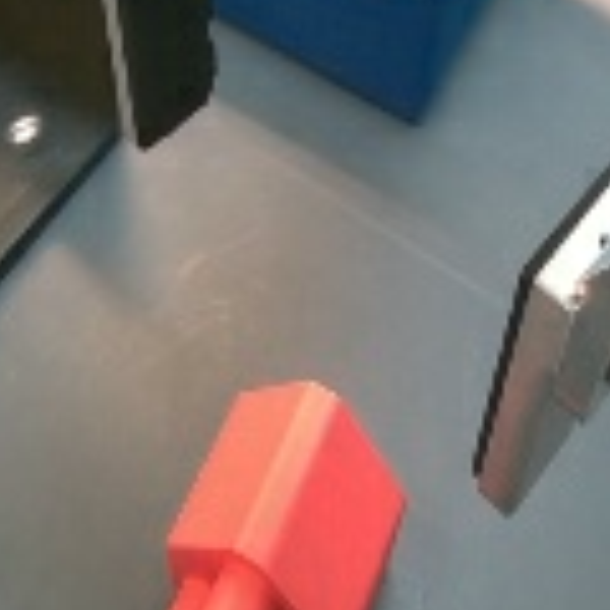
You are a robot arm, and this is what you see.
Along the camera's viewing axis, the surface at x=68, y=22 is 29.5cm out.
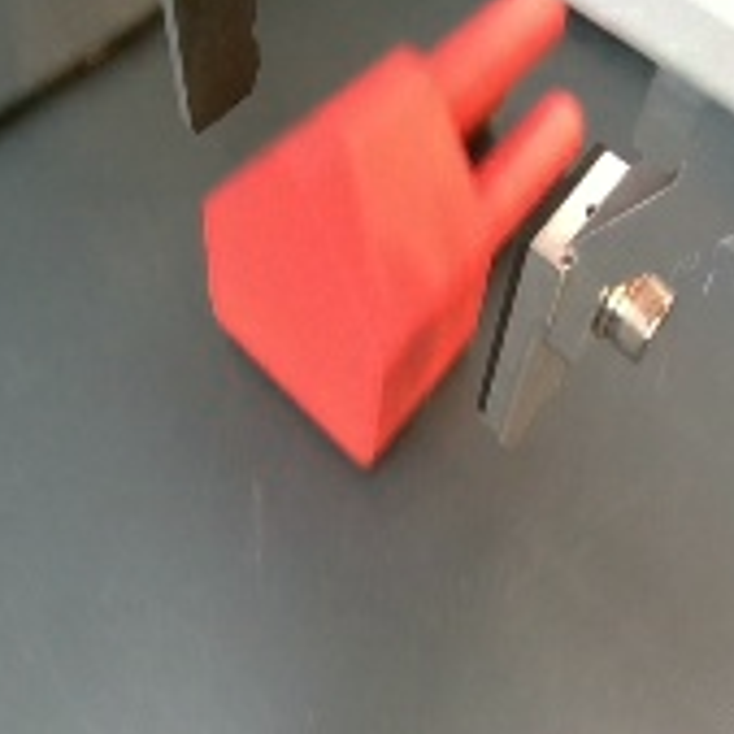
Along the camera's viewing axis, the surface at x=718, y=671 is 13.8cm out.
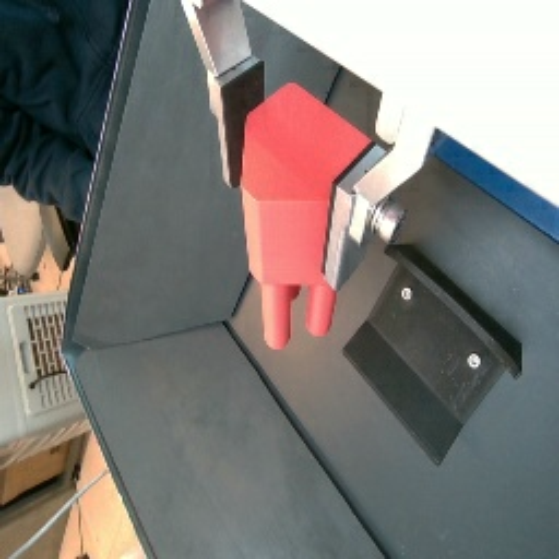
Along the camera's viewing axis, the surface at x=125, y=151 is 40.9cm out.
